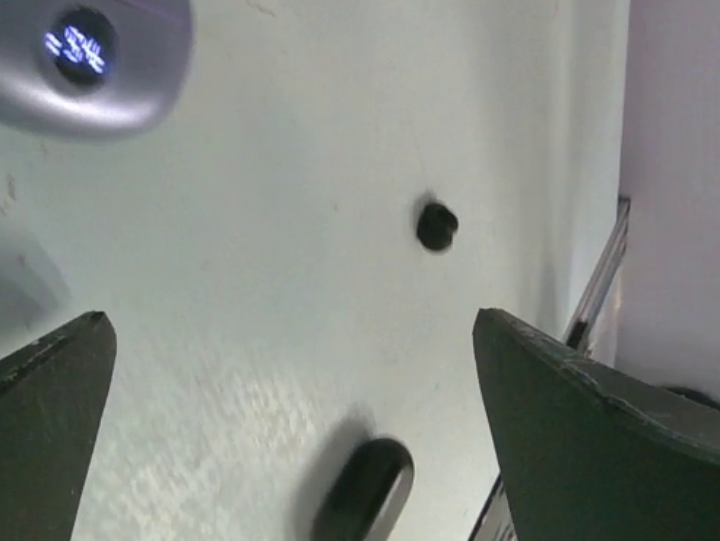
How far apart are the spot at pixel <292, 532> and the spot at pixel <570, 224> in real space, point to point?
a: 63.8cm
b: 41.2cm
b

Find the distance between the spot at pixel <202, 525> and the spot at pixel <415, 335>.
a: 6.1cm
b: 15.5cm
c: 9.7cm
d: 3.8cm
b

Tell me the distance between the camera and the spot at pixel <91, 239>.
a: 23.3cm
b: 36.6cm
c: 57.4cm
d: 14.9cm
d

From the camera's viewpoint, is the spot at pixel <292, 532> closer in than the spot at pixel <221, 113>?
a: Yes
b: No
b

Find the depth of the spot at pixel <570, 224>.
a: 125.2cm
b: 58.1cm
b

